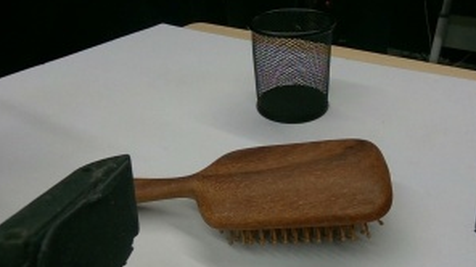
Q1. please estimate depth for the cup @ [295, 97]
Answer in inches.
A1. 14.1 inches

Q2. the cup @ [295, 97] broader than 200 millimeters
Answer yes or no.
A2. no

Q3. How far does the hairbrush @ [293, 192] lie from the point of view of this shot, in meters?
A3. 0.221 meters

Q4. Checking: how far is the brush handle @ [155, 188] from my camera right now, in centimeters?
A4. 25.4 centimeters

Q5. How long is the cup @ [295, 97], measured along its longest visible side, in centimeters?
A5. 12.6 centimeters

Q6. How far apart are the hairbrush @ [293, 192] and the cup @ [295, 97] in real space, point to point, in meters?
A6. 0.159 meters

